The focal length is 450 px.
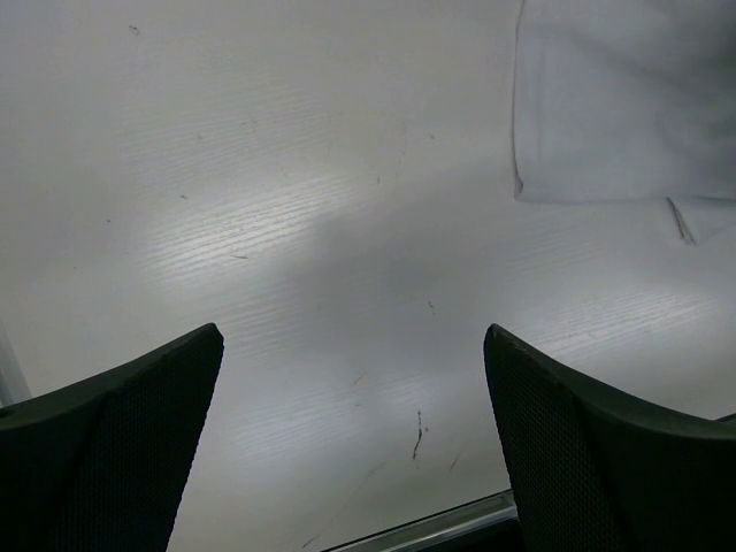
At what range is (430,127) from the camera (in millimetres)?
329

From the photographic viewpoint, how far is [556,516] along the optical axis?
9.0cm

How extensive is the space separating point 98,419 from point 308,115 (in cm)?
27.8

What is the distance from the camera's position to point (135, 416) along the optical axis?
9.4cm

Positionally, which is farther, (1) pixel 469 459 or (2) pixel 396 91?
(1) pixel 469 459

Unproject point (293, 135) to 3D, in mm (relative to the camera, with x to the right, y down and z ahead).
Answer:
(-53, -103, 320)

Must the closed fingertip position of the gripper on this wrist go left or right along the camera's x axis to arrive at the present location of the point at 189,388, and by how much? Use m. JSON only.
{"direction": "left", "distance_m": 0.042}

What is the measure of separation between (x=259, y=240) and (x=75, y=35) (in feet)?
0.59

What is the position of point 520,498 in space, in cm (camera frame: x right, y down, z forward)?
(3.8, 5.4, 11.1)

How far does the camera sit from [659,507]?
0.06 meters

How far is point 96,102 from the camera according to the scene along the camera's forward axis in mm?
305

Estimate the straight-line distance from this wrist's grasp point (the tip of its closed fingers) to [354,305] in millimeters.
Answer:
189

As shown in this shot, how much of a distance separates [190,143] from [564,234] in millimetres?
284

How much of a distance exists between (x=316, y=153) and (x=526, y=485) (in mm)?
268

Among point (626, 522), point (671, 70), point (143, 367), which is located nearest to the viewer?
point (626, 522)

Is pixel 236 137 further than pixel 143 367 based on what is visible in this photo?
Yes

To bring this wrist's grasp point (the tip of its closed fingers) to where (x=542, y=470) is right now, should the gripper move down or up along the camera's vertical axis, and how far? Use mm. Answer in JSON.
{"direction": "down", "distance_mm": 24}

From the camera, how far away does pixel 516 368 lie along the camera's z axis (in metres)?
0.11

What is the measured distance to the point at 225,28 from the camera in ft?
1.01

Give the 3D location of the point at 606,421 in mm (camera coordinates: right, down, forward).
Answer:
(38, 23, 72)

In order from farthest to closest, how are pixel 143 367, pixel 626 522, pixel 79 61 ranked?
pixel 79 61, pixel 143 367, pixel 626 522

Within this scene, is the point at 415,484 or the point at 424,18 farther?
the point at 415,484

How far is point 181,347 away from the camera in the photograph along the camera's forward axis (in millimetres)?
118

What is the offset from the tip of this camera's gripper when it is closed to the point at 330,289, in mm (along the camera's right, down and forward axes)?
(-22, -10, 186)

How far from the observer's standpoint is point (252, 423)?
34.1 centimetres

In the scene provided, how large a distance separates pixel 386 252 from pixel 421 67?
0.14 m

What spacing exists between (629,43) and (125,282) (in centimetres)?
41.1
